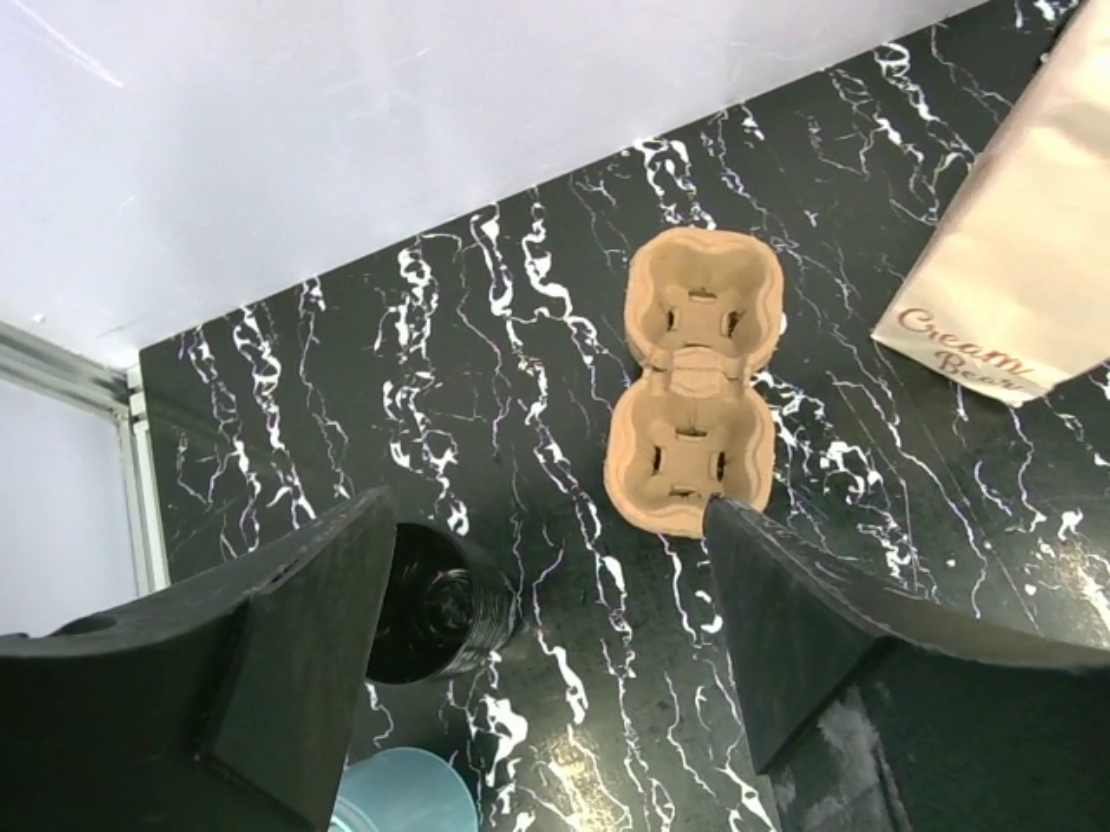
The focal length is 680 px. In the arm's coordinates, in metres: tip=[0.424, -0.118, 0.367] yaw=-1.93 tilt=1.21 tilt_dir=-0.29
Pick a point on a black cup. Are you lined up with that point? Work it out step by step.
Black cup: at (448, 607)
Going straight down, the gripper lands at: (636, 614)
Gap right in the image ≈ -0.125 m
Gap up in the image ≈ 0.002 m
Image right, in the arm's axes = (cos(yaw), sin(yaw)) = (cos(-1.93), sin(-1.93)) = (-0.352, -0.936)
Image up, in the arm's axes = (-sin(yaw), cos(yaw)) = (0.936, -0.352)
Move = gap right × image right + gap up × image up = -0.125 × (-0.352, -0.936) + 0.002 × (0.936, -0.352) = (0.046, 0.116) m
Goal = tip + move = (0.424, -0.118) + (0.046, 0.116) = (0.470, -0.002) m
Length of the move = √(0.046² + 0.116²) = 0.125 m
Lined up (within 0.02 m)? 0.125 ≥ 0.02, so no
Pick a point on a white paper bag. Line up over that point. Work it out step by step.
White paper bag: at (999, 307)
Going straight down, the gripper lands at: (636, 614)
Gap right in the image ≈ 0.223 m
Gap up in the image ≈ 0.166 m
Image right, in the arm's axes = (cos(yaw), sin(yaw)) = (cos(-1.93), sin(-1.93)) = (-0.352, -0.936)
Image up, in the arm's axes = (-sin(yaw), cos(yaw)) = (0.936, -0.352)
Move = gap right × image right + gap up × image up = 0.223 × (-0.352, -0.936) + 0.166 × (0.936, -0.352) = (0.077, -0.267) m
Goal = tip + move = (0.424, -0.118) + (0.077, -0.267) = (0.501, -0.385) m
Length of the move = √(0.077² + (-0.267)²) = 0.278 m
Lined up before moving (within 0.02 m)? 0.278 ≥ 0.02, so no
